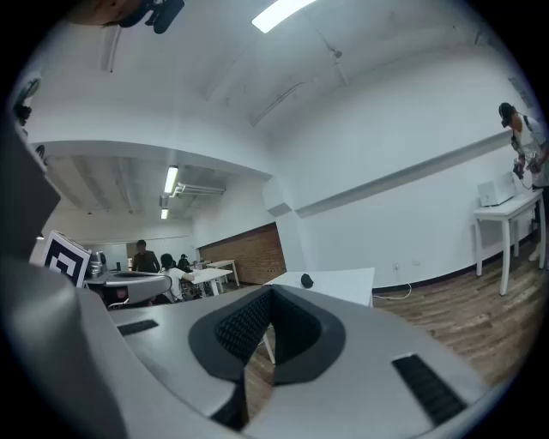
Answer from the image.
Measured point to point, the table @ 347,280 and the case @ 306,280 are 0.26 m apart.
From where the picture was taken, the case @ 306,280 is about 0.76 m away.
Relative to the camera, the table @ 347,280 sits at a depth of 0.69 m.
